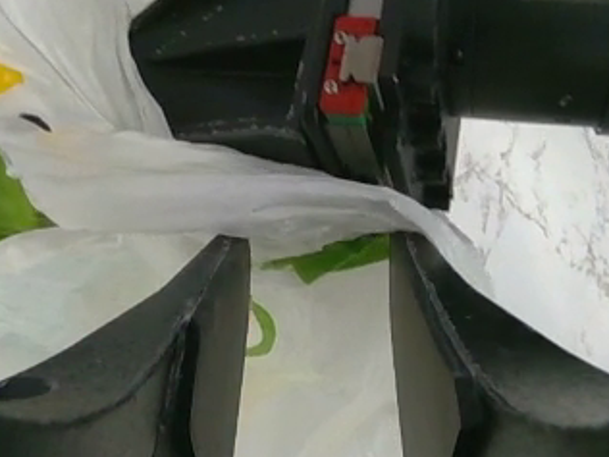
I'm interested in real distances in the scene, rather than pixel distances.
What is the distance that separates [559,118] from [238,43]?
0.07 meters

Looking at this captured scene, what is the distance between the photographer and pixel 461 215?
49.7cm

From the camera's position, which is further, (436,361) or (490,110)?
(490,110)

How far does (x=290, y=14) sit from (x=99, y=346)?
3.89 inches

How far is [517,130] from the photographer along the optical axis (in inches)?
20.25

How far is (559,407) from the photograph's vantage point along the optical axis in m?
0.07

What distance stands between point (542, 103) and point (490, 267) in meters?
0.36

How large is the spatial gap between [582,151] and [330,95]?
17.80 inches

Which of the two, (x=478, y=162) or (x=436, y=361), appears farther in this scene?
(x=478, y=162)

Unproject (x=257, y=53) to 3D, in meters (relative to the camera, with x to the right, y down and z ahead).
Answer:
(-0.010, -0.038, 0.159)

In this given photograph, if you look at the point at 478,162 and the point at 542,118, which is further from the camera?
the point at 478,162

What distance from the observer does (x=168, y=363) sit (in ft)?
0.29

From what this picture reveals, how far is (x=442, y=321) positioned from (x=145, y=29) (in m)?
0.11

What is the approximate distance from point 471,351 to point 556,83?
0.261 ft

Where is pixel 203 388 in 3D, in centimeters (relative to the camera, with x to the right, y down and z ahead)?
(-1.3, 2.0, 9.9)

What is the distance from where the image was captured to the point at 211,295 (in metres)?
0.11

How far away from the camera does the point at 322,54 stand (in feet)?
0.45

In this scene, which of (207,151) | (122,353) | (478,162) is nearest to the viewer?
(122,353)

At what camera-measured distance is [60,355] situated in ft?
0.29

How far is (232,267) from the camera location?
126 mm

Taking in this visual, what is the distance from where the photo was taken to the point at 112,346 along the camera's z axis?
0.301 feet

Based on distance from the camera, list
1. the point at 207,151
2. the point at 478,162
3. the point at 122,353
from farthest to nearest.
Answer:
the point at 478,162
the point at 207,151
the point at 122,353

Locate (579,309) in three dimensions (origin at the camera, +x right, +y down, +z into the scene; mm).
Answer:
(194, 57, 535)
